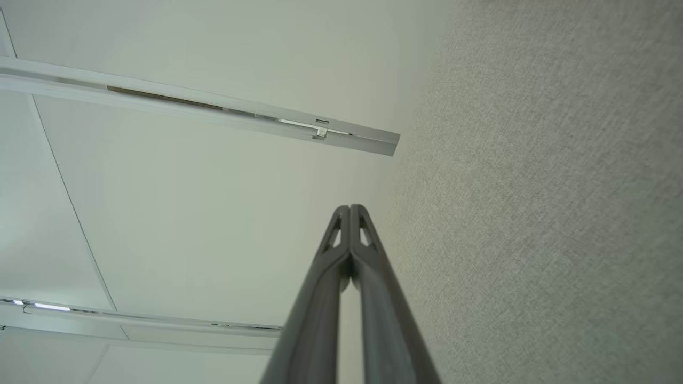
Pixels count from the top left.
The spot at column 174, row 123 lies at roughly seventy-one centimetres from the camera.
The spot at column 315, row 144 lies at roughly seventy-eight centimetres from the camera.
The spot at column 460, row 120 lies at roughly twenty-six centimetres from the camera.
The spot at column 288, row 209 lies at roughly ninety centimetres from the camera.
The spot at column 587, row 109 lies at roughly fourteen centimetres from the camera.
